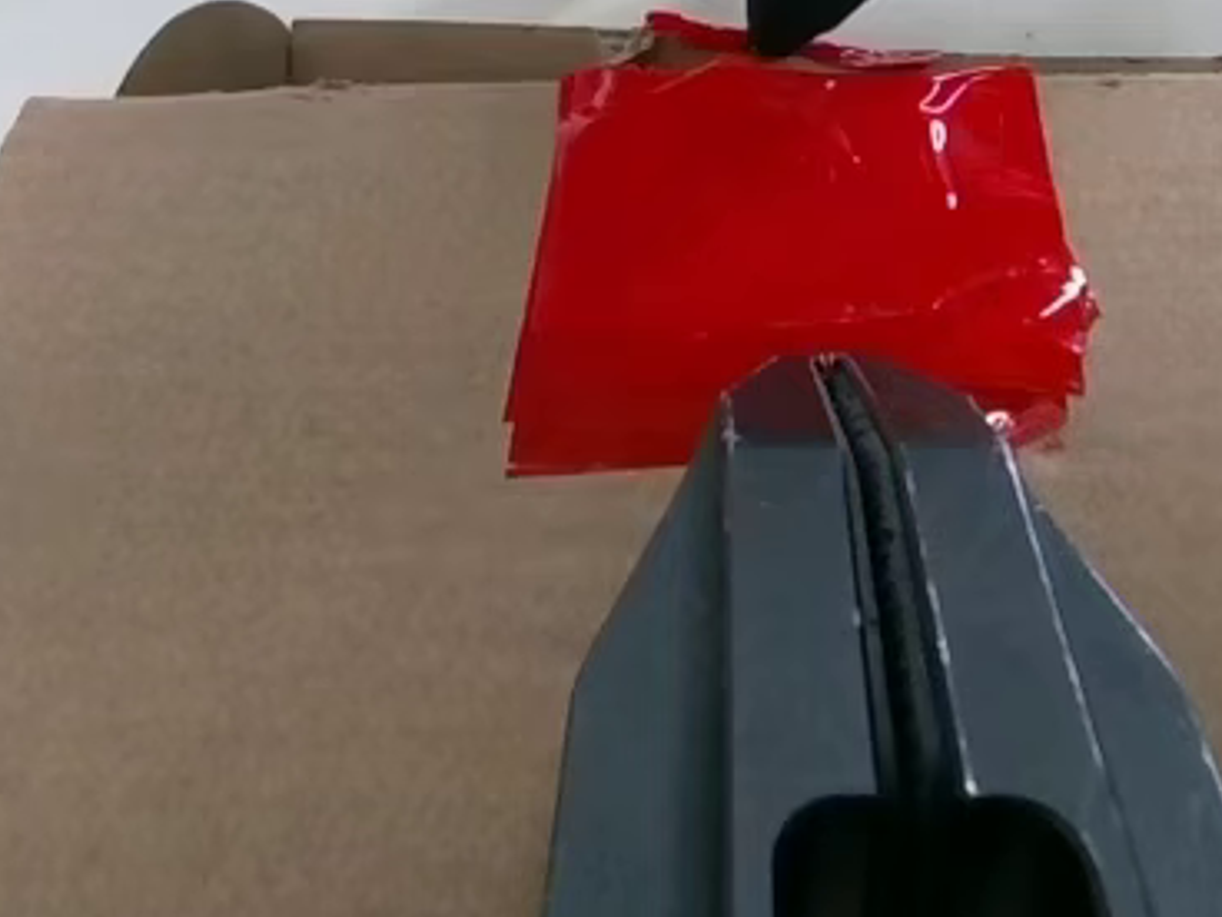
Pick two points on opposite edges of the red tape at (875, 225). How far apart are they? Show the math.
Actual span ~ 4.6 cm
Edge pixels: (538, 247), (1061, 213)
Apparent span = sqrt((1061 - 538)**2 + (247 - 213)**2) = 524 px
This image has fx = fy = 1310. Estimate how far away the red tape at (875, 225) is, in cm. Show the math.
Depth = focal length * actual span / apparent span = 1310 * 4.6 / 524 = 11.5 cm
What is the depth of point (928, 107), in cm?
12.0
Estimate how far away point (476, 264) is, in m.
0.116
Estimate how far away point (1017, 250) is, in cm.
11.1
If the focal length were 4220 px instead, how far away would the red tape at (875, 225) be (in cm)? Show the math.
Depth = focal length * actual span / apparent span = 4220 * 4.6 / 524 = 37.0 cm
